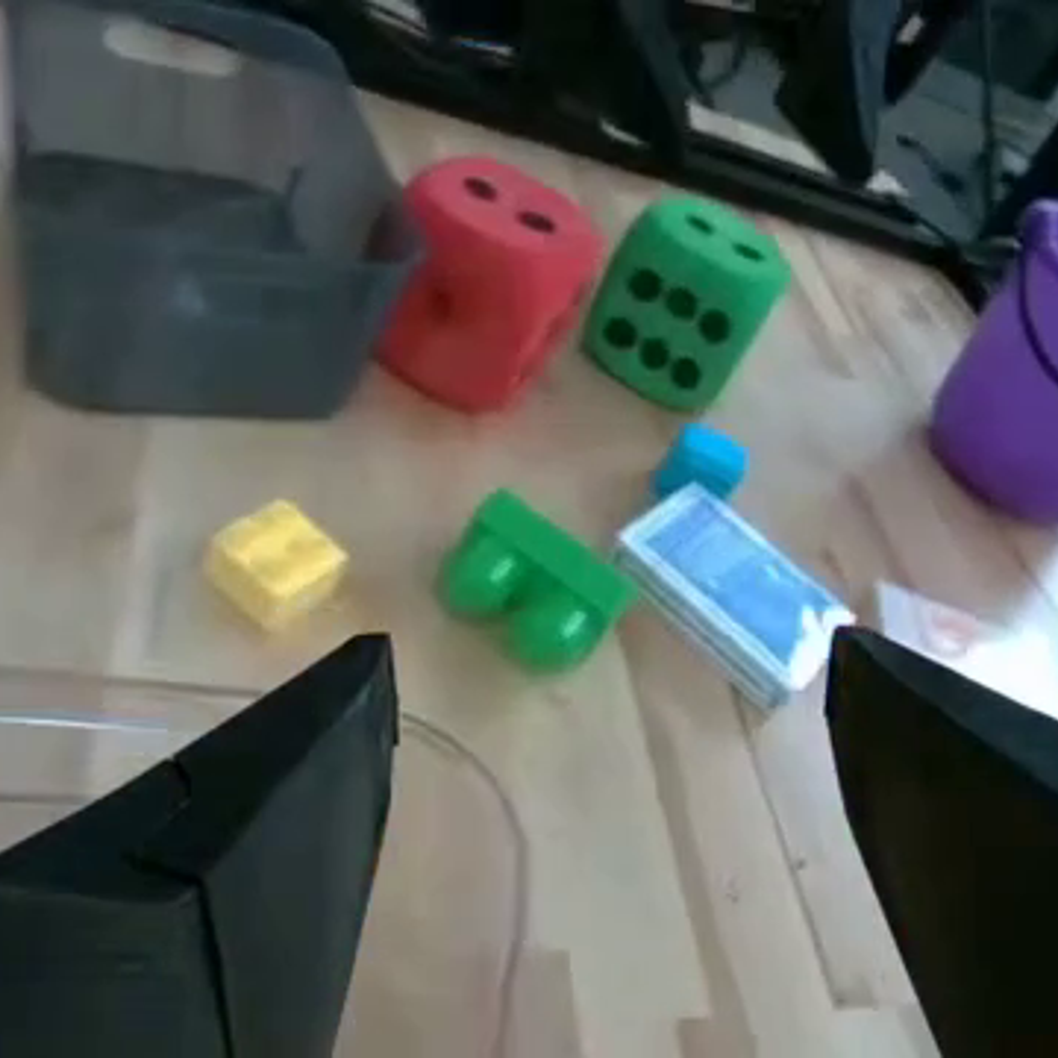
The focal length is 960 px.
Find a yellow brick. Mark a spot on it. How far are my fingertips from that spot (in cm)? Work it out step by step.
Where the fingertips would meet: pixel (631, 682), depth ≈ 10.9 cm
Yellow brick: pixel (271, 559), depth ≈ 30.6 cm
Ahead = object depth - fingertip depth = 30.6 - 10.9 = 19.7 cm
Right of the fingertips ≈ -9.5 cm
Down from the fingertips ≈ -0.6 cm
Straight-line distance = √(ahead² + right² + down²) = √(19.7² + (-9.5)² + (-0.6)²) = 21.9 cm
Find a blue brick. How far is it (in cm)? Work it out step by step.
Position in the image: (703, 456)
Edges: (666, 459), (745, 462)
Size in pixels = √((745 - 666)² + (462 - 459)²) = 79 px
Actual size ≈ 3.5 cm
Depth = focal length · actual size / size in pixels = 960 · 3.5 / 79 = 42.5 cm
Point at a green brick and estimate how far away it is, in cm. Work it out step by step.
Position in the image: (697, 277)
Edges: (629, 383), (733, 216)
Size in pixels = √((733 - 629)² + (383 - 216)²) = 197 px
Actual size ≈ 9.7 cm
Depth = focal length · actual size / size in pixels = 960 · 9.7 / 197 = 47.3 cm
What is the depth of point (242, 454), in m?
0.363
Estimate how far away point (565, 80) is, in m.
0.299
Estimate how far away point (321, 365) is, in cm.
36.6
